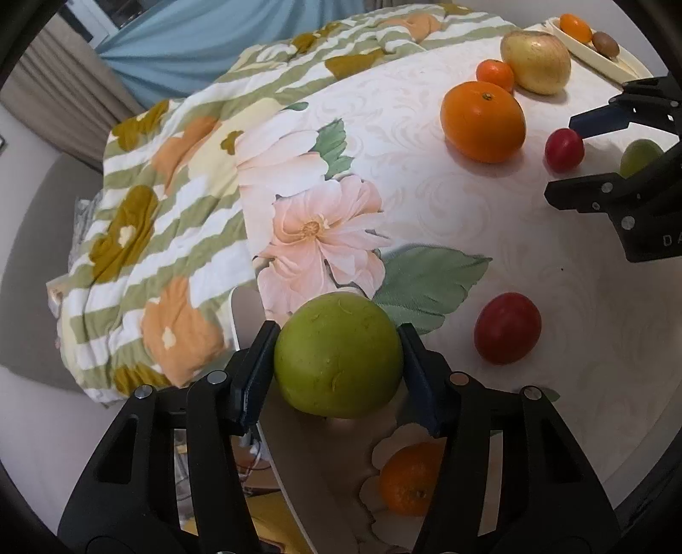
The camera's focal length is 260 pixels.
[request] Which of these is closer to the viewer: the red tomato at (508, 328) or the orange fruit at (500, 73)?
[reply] The red tomato
